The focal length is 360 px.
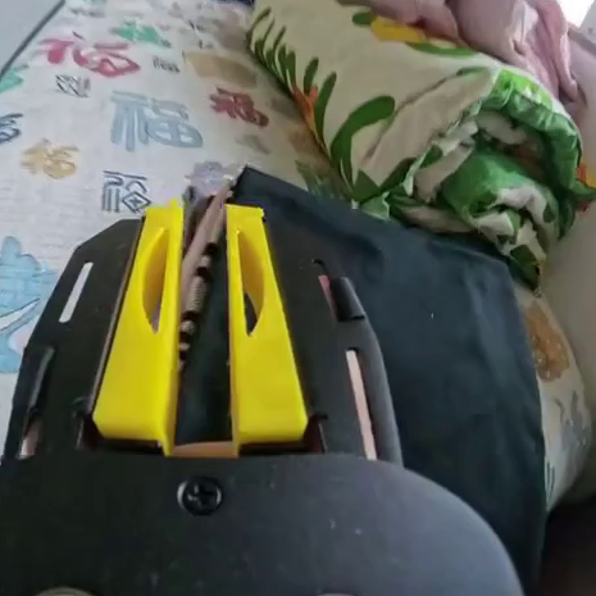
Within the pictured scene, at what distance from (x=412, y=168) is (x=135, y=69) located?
70.7cm

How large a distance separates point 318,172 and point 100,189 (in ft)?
1.724

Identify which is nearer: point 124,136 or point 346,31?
point 124,136

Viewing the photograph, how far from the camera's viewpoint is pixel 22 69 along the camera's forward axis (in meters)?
0.507

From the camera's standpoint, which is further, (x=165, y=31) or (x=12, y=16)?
(x=165, y=31)

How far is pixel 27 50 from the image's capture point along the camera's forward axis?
551 mm

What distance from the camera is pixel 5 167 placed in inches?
15.51

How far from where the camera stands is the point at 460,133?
2.102 feet

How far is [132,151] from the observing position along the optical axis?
1.832ft

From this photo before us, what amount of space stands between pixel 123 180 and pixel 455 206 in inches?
27.49

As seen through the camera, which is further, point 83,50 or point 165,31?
point 165,31

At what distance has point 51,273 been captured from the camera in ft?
1.236

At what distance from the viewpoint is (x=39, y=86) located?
51.0cm

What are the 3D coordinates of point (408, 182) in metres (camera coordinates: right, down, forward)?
(0.224, -0.214, 0.681)

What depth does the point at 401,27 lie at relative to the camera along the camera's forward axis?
72.0 centimetres

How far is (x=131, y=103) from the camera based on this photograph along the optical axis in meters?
0.632

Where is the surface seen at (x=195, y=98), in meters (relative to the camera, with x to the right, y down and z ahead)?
(-0.239, -0.492, 0.770)

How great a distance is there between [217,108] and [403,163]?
1.560 feet

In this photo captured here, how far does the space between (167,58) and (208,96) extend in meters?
0.229

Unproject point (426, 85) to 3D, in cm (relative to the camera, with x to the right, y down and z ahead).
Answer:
(26.4, -37.9, 59.6)

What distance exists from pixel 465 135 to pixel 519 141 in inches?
9.35
